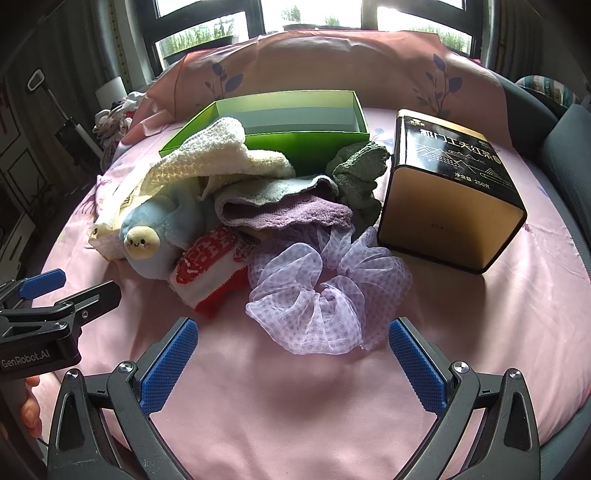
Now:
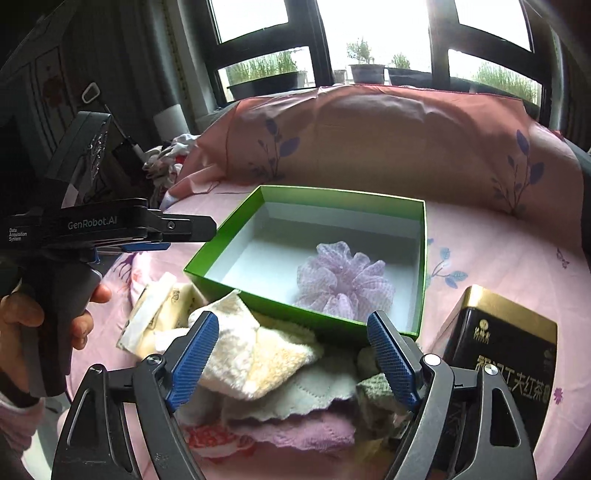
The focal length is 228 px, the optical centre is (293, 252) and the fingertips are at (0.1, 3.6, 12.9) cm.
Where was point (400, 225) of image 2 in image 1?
[337, 114]
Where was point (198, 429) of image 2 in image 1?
[189, 249]
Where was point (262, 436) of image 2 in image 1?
[261, 223]
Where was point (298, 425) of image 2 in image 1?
[292, 208]
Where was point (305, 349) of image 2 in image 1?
[282, 154]
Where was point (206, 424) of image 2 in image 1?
[197, 238]
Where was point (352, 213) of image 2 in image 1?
[295, 110]
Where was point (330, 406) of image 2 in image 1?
[317, 185]
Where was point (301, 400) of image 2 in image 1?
[290, 187]
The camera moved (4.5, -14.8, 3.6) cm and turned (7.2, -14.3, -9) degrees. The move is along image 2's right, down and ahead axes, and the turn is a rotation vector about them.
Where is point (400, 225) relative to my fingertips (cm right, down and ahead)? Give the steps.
Same point in image 1: (337, 114)
Lens distortion: too large to triangulate
Estimated depth ≈ 31.1 cm
Right of the camera ≈ 15.8 cm
Down from the camera ≈ -4.1 cm
Offset = (right, down, depth) - fingertips = (15.8, -4.1, 31.1) - (0.1, 3.6, 12.9) = (15.7, -7.7, 18.2) cm
Would the fingertips close on that exact spot? no
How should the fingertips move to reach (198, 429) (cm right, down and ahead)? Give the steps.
Same point in image 1: (189, 249)
Lens distortion: too large to triangulate
Estimated depth ≈ 14.5 cm
Right of the camera ≈ -8.5 cm
Down from the camera ≈ 15.9 cm
Offset = (right, down, depth) - fingertips = (-8.5, 15.9, 14.5) - (0.1, 3.6, 12.9) = (-8.6, 12.3, 1.6) cm
Would the fingertips close on that exact spot? no
